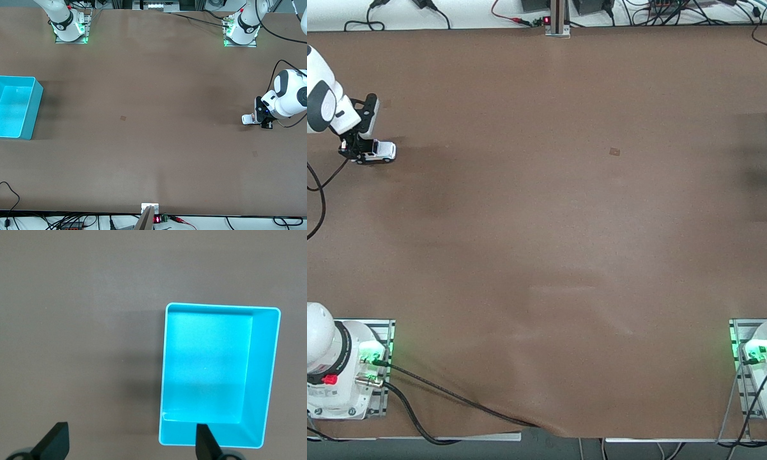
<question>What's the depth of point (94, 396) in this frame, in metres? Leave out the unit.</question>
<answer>0.569</answer>
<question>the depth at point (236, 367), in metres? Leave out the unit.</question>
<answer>0.566</answer>
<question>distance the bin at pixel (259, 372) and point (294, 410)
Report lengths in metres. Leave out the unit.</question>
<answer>0.180</answer>
